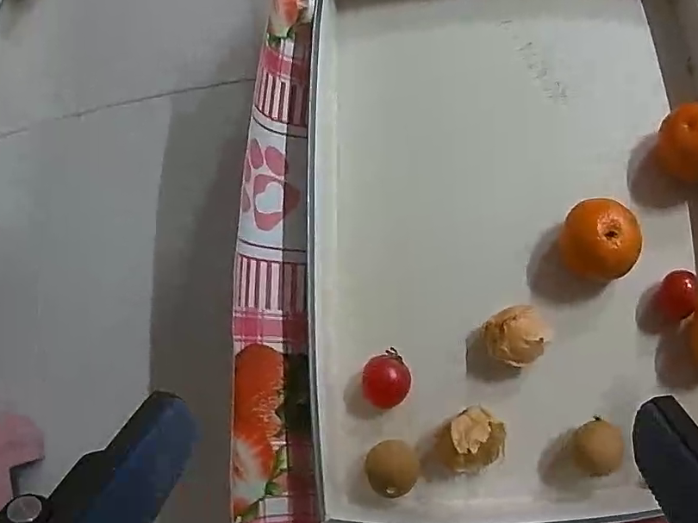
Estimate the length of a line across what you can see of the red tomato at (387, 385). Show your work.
True span ≈ 2.4 cm
Edge pixels: (372, 358), (398, 403)
Span in pixels = sqrt((398 - 372)^2 + (403 - 358)^2) = 52 px
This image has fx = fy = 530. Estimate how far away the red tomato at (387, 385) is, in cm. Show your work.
Distance from the camera = focal length * true span / span in pixels = 530 * 2.4 / 52 = 24.5 cm
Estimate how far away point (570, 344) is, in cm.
24.0
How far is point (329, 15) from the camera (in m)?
0.28
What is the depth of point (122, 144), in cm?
95.1
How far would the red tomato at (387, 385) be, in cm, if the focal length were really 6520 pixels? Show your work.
Distance from the camera = focal length * true span / span in pixels = 6520 * 2.4 / 52 = 300.9 cm
